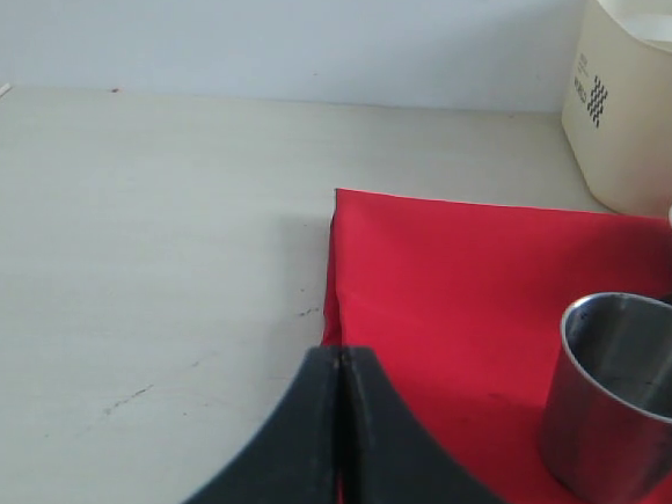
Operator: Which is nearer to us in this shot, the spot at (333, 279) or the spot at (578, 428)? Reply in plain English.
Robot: Of the spot at (333, 279) and the spot at (578, 428), the one in front from the camera's view is the spot at (578, 428).
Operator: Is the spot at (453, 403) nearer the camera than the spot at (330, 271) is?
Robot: yes
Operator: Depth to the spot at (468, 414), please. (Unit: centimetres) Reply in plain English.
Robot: The spot at (468, 414) appears at a camera distance of 31.3 cm.
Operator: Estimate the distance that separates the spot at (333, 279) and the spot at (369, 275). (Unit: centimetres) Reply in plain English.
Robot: A straight line from the spot at (333, 279) to the spot at (369, 275) would be 2.5 cm long.
